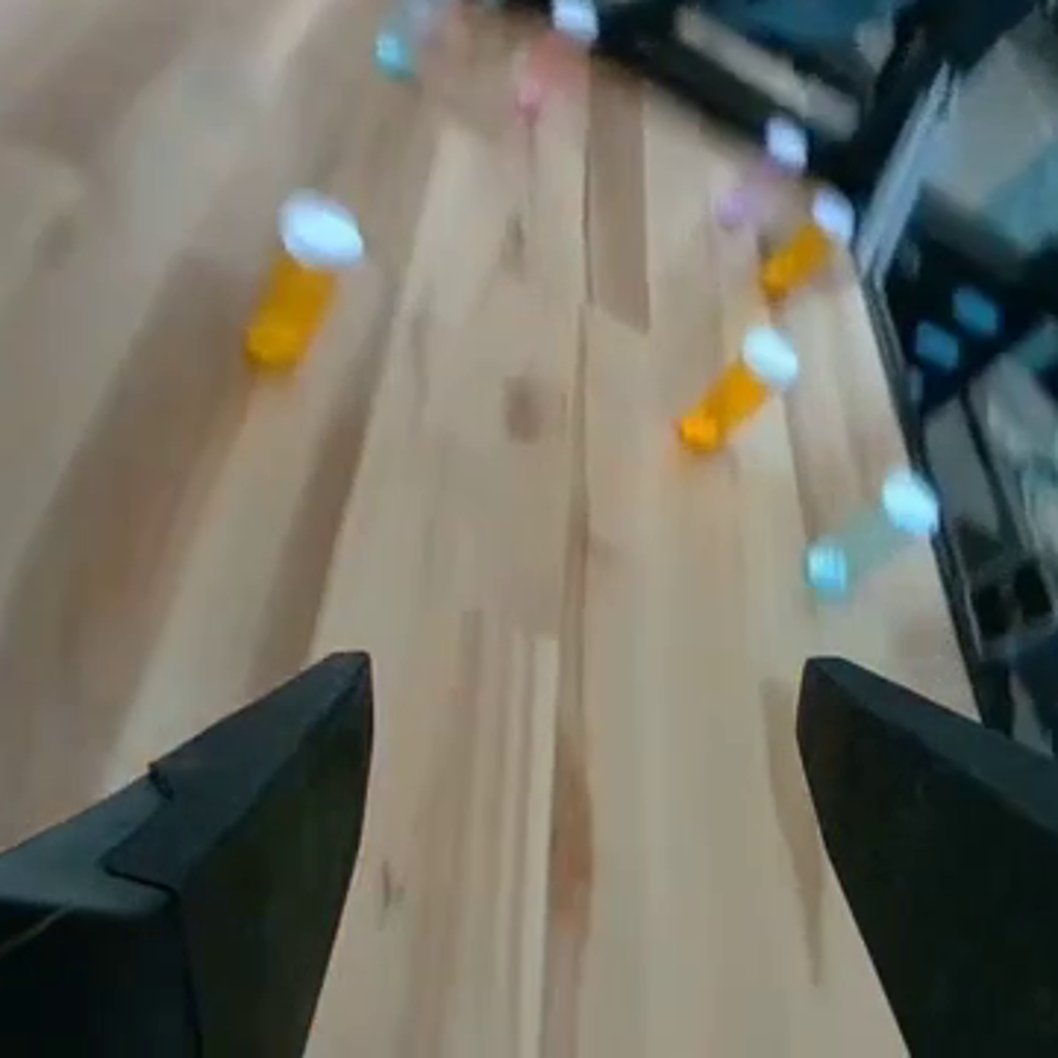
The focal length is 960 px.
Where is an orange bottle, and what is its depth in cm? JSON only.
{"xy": [318, 254], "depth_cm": 31.4}
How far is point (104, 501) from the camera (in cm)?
29.8
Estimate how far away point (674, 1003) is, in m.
0.30
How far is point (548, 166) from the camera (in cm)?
55.5
